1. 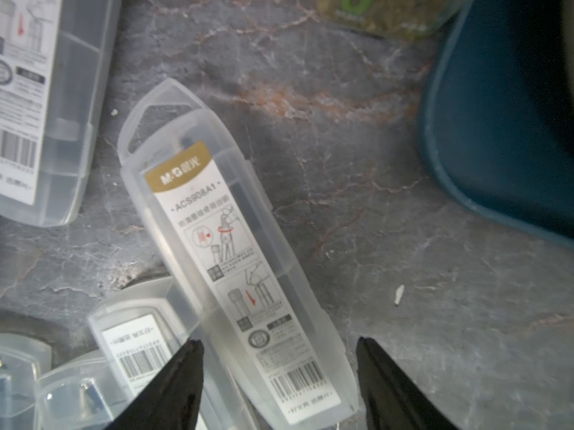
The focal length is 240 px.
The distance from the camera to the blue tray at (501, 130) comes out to 9.3cm.
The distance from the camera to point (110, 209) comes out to 10.6cm.
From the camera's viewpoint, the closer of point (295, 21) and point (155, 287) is point (295, 21).
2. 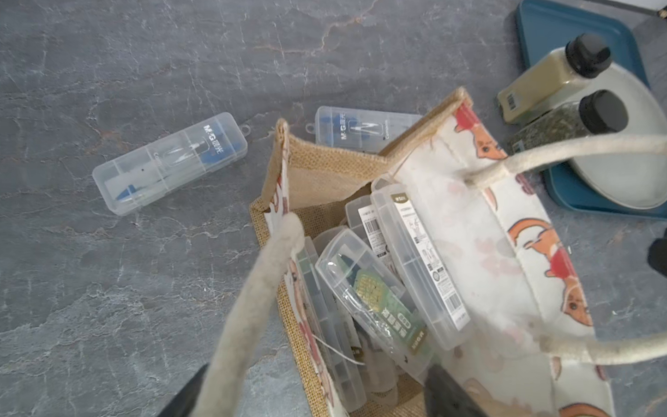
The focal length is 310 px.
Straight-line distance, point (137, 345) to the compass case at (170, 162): 14.1cm.
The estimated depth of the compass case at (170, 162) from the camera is 26.6cm.
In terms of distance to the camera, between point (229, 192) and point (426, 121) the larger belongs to point (229, 192).
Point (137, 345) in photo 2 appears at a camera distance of 24.4cm.
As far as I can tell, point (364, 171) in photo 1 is 10.2cm from the camera.
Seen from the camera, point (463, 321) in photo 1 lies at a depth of 11.3cm.
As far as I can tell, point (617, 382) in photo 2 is 35.9cm from the camera.
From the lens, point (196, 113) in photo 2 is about 29.9cm away.
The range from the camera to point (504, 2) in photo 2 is 45.9cm.
